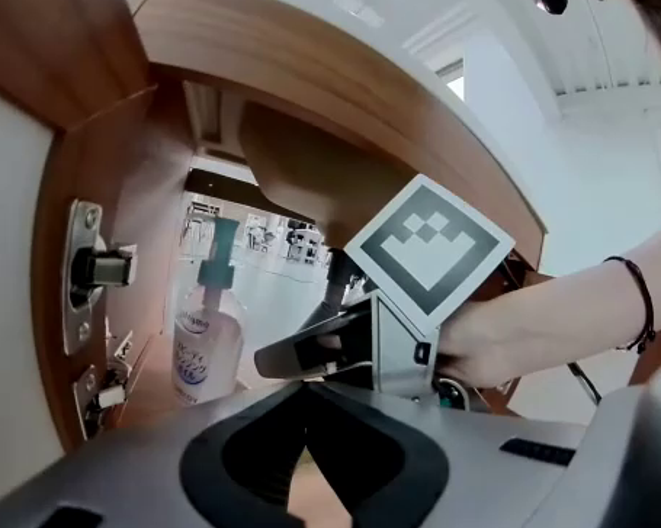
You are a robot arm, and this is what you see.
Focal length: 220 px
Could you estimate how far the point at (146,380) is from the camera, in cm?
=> about 17 centimetres
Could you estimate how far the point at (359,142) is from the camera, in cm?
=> about 12 centimetres
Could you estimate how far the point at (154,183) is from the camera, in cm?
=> about 18 centimetres
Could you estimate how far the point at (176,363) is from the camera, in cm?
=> about 13 centimetres
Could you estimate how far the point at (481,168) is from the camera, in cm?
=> about 18 centimetres
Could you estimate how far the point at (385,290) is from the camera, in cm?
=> about 11 centimetres
